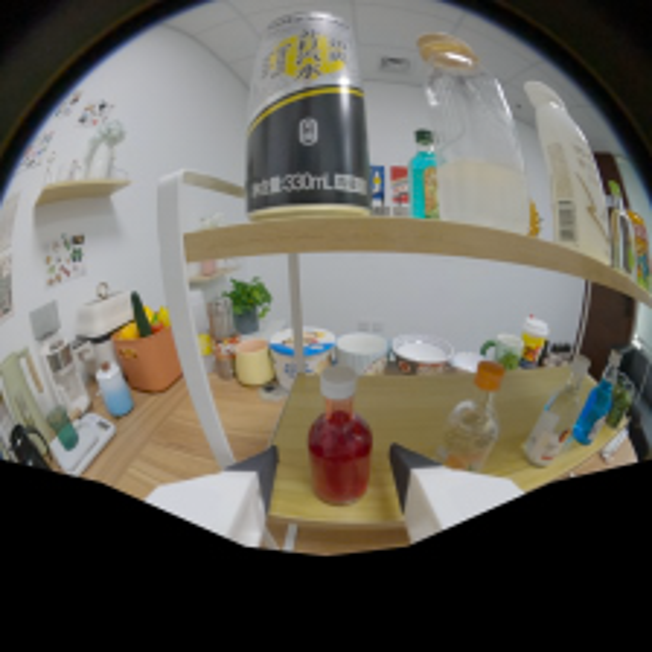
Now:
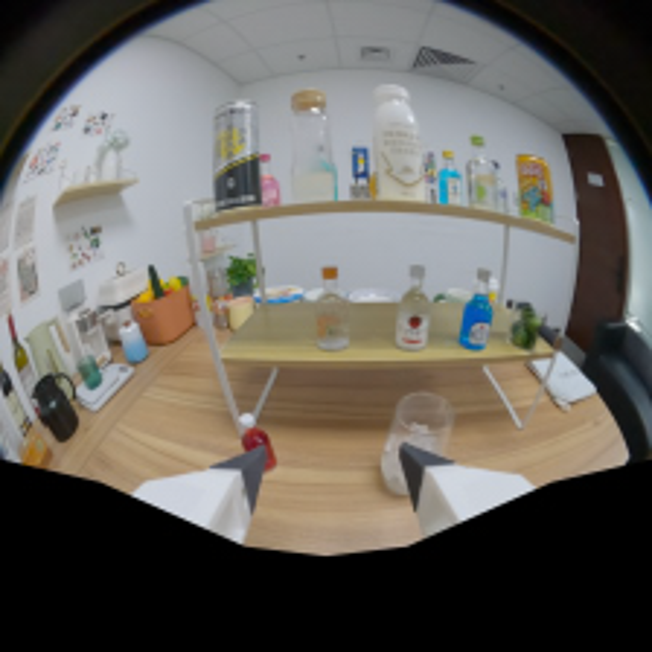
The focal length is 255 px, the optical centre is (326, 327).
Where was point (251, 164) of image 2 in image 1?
[358, 106]
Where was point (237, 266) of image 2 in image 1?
[240, 292]
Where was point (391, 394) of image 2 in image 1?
hidden
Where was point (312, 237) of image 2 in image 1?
[322, 261]
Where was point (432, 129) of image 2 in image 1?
hidden
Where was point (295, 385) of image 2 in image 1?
hidden
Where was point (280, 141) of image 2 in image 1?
hidden
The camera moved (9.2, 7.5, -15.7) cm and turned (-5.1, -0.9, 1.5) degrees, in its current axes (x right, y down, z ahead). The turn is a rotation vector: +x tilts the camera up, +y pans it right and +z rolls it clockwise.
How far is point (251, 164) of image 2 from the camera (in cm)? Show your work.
In image 1: (358, 106)
Lens distortion: too large to triangulate
Depth by eye ~ 22.3 cm
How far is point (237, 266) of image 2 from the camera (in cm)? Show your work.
In image 1: (240, 292)
Lens distortion: small
Without the rotation = (240, 292) rotated by (5.1, 0.9, -1.5) degrees = (242, 271)
Disparity in x = 242 - 237 = 5 px, too small to triangulate
Depth by eye ~ 141.4 cm
